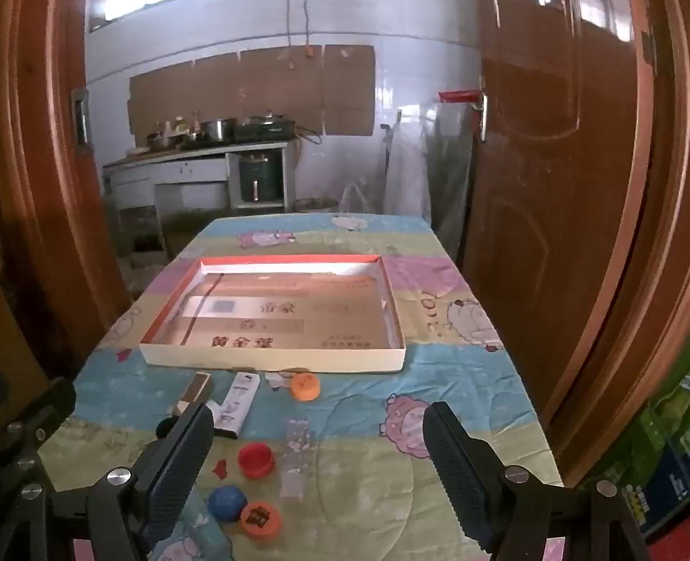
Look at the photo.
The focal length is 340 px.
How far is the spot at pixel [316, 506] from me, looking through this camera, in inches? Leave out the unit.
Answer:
8.5
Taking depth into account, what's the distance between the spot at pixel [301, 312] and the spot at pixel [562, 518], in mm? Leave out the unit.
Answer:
405
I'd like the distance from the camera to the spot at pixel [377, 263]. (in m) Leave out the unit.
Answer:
0.532
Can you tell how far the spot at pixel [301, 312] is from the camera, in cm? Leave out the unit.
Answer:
44.2
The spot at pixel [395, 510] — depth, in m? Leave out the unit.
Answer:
0.213
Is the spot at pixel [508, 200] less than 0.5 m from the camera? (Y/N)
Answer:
N.
